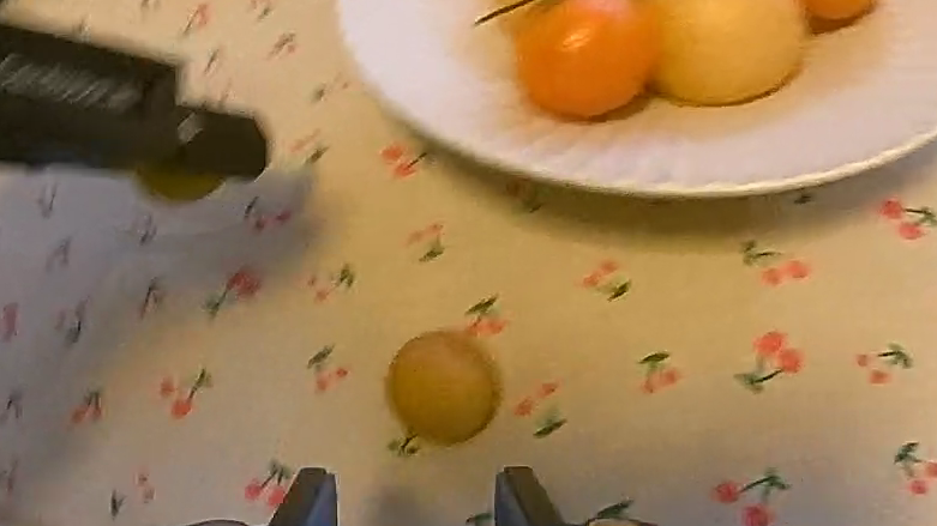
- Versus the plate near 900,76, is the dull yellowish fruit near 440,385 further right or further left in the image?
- Left.
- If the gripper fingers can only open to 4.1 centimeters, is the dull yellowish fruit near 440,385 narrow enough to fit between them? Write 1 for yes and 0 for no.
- 1
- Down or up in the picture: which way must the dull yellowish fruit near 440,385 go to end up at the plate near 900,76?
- Up.
